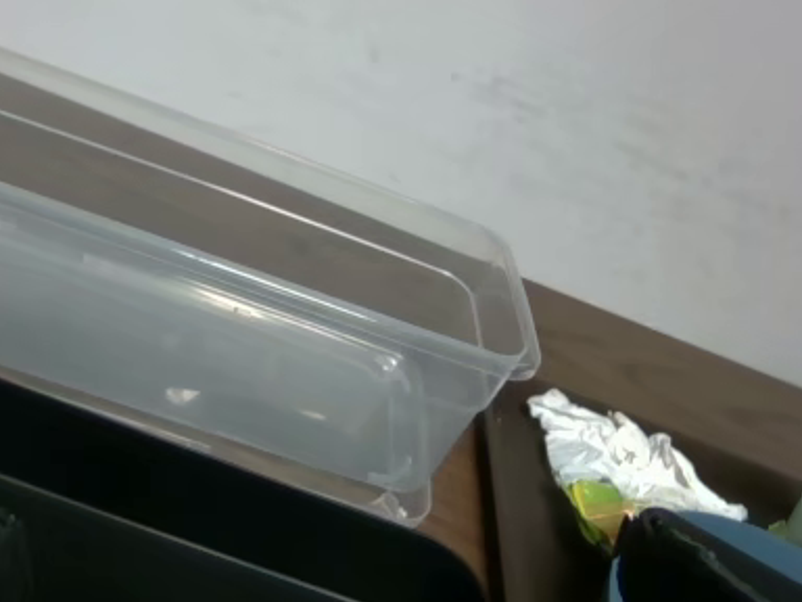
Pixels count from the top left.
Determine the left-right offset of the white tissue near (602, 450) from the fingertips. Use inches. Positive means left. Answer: -6.5
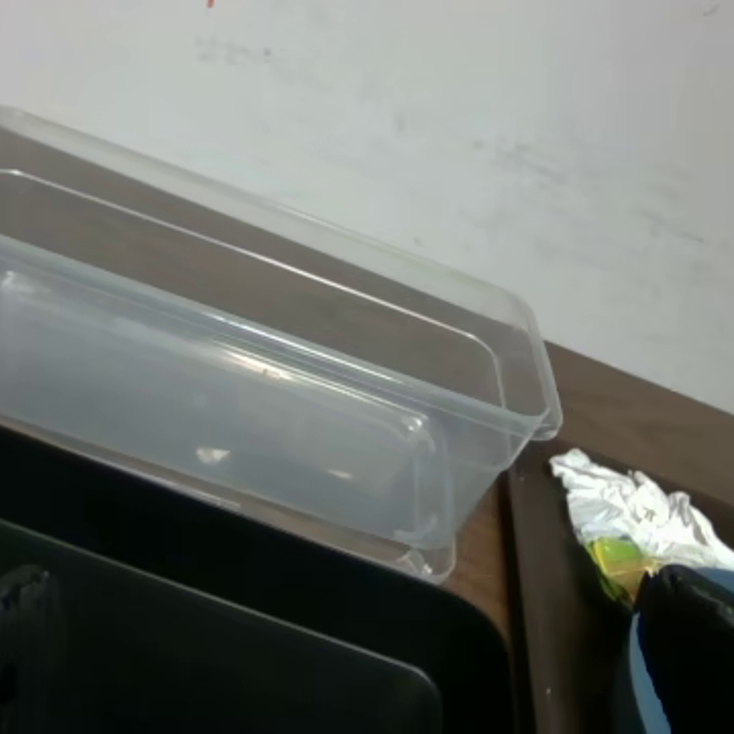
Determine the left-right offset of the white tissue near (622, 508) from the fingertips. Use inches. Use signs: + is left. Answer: -6.5
